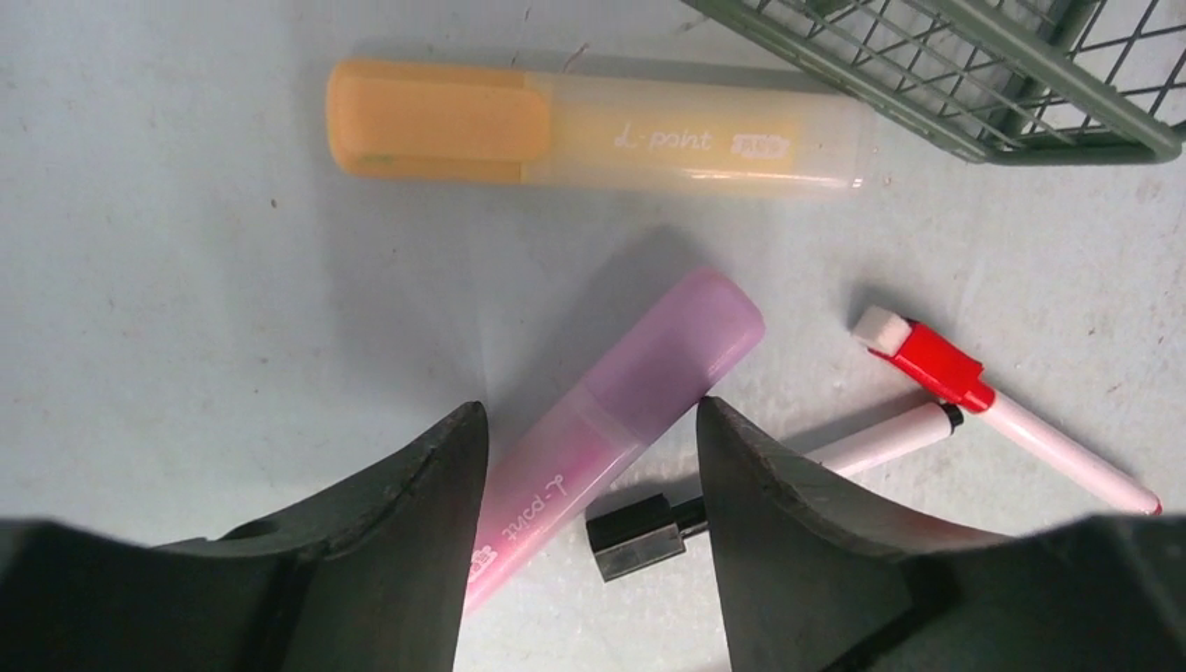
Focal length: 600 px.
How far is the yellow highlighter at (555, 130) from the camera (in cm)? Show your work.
Actual size: about 11.5 cm
Edges: (328, 115), (868, 151)
Size in pixels = sqrt((868 - 328)^2 + (151 - 115)^2) = 541 px
Depth = focal length * actual size / size in pixels = 600 * 11.5 / 541 = 12.8 cm
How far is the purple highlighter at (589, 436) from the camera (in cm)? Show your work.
Actual size: about 2.2 cm
Edges: (557, 404), (623, 470)
Size in pixels = sqrt((623 - 557)^2 + (470 - 404)^2) = 93 px
Depth = focal length * actual size / size in pixels = 600 * 2.2 / 93 = 14.2 cm
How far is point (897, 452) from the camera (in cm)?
16.2
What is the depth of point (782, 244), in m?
0.150
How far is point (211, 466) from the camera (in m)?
0.149
